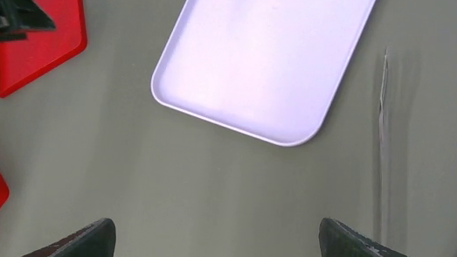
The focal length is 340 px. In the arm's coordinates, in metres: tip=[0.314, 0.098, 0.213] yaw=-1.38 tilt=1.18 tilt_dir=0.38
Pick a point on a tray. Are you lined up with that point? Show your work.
Tray: pixel (259, 49)
Going straight down, the gripper lands at: (303, 251)
Gap right in the picture: about -0.034 m
Gap up in the picture: about 0.223 m
Picture right, in the arm's axes = (cos(yaw), sin(yaw)) = (cos(-1.38), sin(-1.38)) = (0.190, -0.982)
Picture up, in the arm's axes = (-sin(yaw), cos(yaw)) = (0.982, 0.190)
Move = gap right * picture right + gap up * picture up = -0.034 * (0.190, -0.982) + 0.223 * (0.982, 0.190) = (0.213, 0.076) m
New position = tip + move = (0.314, 0.098) + (0.213, 0.076) = (0.527, 0.174) m
Length of the move = sqrt(0.213^2 + 0.076^2) = 0.226 m
Lined up (within 0.02 m)? 0.226 >= 0.02, so no
